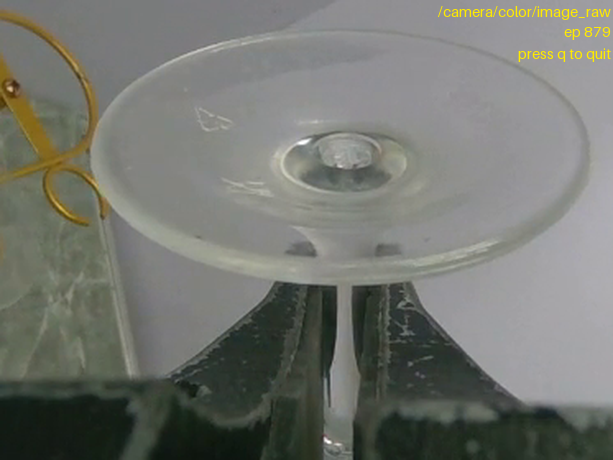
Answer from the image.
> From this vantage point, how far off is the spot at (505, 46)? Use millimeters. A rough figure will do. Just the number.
702
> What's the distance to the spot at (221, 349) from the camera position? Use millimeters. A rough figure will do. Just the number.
94
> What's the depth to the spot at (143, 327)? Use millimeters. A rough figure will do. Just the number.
881
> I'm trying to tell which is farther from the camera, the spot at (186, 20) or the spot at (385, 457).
spot at (186, 20)
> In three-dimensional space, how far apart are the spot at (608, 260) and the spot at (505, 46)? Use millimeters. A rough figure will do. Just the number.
239
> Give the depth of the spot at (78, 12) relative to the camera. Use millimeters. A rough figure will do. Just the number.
724
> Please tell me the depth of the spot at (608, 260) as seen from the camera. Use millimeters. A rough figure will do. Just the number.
644
